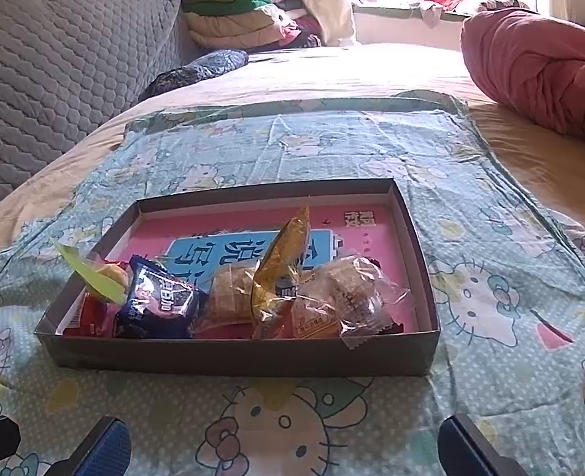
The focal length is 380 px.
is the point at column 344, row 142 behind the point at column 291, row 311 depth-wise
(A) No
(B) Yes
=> B
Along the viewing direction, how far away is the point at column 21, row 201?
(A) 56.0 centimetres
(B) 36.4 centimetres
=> A
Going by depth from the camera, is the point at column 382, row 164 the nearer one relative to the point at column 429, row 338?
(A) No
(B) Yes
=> A
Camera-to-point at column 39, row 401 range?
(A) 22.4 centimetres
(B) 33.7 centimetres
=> A
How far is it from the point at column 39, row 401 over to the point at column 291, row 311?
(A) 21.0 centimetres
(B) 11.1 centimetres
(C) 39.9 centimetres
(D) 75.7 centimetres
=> A
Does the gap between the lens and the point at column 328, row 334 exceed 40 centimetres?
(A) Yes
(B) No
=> B
